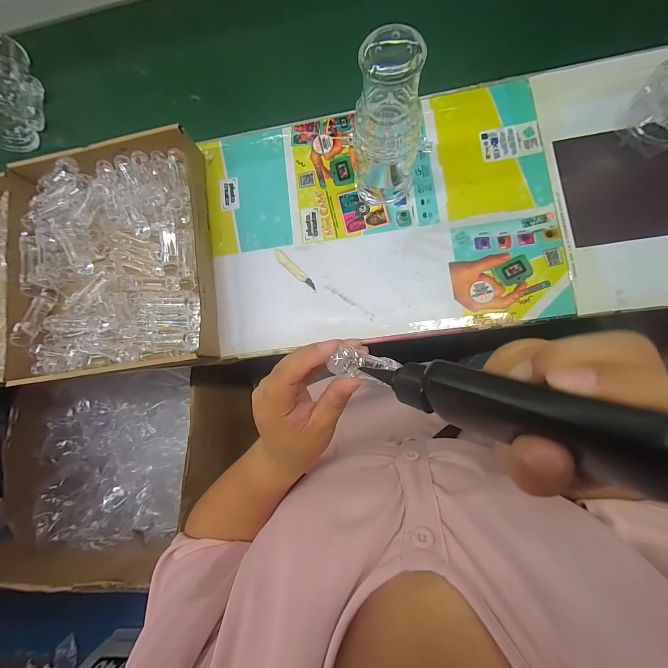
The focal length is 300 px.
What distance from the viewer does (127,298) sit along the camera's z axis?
0.423 m

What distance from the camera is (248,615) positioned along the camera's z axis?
0.654ft

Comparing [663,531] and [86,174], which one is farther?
[86,174]

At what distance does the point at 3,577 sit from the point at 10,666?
1.104 metres

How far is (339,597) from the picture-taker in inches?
7.48

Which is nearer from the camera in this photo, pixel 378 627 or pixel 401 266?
pixel 378 627

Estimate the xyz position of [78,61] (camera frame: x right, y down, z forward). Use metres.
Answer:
(-0.494, -0.525, 0.576)

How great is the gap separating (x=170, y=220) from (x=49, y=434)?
57.6cm

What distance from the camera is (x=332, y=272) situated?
16.17 inches

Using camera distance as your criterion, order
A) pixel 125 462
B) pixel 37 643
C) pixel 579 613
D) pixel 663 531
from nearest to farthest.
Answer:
pixel 579 613
pixel 663 531
pixel 125 462
pixel 37 643

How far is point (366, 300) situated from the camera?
0.401 meters

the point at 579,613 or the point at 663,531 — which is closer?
the point at 579,613

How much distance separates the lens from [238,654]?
0.597 ft

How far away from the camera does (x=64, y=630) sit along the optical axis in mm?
1122

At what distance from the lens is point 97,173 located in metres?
0.420

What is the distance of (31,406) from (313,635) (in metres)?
0.711

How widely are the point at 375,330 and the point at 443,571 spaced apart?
0.833ft

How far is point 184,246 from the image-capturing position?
414 mm

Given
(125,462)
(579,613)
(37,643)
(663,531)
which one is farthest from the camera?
(37,643)

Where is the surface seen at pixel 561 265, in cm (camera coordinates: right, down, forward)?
(28.4, -8.5, 37.3)

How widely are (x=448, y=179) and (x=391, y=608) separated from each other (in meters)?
0.455

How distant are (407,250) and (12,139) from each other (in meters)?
0.666

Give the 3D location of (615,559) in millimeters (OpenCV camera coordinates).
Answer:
(186, 149, 197)
